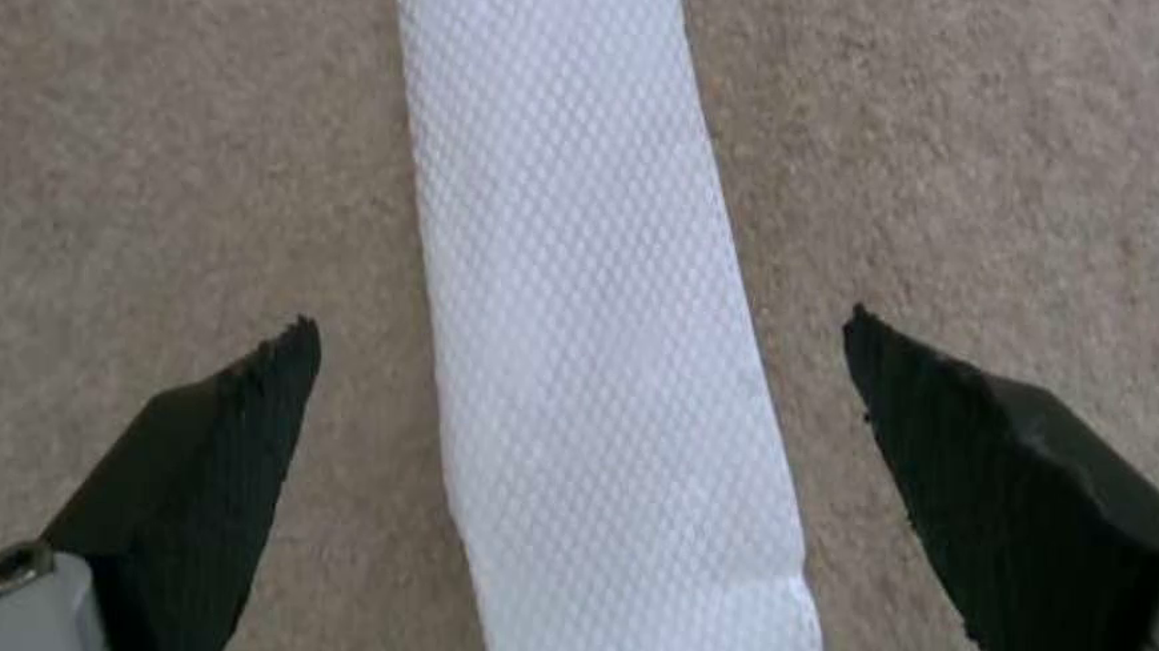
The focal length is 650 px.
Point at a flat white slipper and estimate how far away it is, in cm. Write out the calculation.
Pixel: (598, 302)
Edges: (433, 334), (745, 295)
Size in pixels = √((745 - 433)² + (334 - 295)²) = 314 px
Real size ≈ 9.8 cm
Distance from the camera = focal length · real size / size in pixels = 650 · 9.8 / 314 = 20.3 cm
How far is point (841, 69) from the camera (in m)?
0.226
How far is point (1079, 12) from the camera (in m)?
0.233
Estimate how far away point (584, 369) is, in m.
0.197
